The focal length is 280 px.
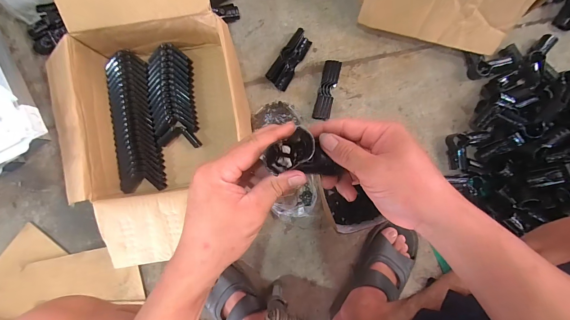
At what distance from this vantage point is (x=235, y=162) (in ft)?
0.811

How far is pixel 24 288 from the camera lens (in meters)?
0.622

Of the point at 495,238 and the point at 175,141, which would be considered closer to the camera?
the point at 495,238

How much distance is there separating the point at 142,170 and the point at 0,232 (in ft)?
1.243

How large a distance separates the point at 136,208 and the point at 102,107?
0.251m

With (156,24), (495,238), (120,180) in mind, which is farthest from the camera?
(120,180)

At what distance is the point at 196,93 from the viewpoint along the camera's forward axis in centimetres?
64.6

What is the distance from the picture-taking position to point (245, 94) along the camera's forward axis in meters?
0.650

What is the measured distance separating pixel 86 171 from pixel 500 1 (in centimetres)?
86.5

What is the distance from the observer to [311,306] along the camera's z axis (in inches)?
24.73

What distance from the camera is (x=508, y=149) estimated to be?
0.576m

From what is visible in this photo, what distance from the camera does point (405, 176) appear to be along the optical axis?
23.7 centimetres

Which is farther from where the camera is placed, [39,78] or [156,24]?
[39,78]

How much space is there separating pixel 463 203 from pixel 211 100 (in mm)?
558

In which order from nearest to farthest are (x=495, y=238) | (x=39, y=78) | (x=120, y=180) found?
(x=495, y=238), (x=120, y=180), (x=39, y=78)

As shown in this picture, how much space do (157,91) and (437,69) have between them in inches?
25.70

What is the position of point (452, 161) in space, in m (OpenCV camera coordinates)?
(0.380, 0.004, 0.628)

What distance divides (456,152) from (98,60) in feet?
2.664

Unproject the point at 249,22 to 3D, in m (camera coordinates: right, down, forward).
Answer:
(-0.086, -0.332, 0.668)

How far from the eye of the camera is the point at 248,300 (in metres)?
0.575

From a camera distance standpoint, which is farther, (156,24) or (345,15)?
(345,15)

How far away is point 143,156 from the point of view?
603mm

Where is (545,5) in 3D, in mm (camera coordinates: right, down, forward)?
(641, -381, 682)
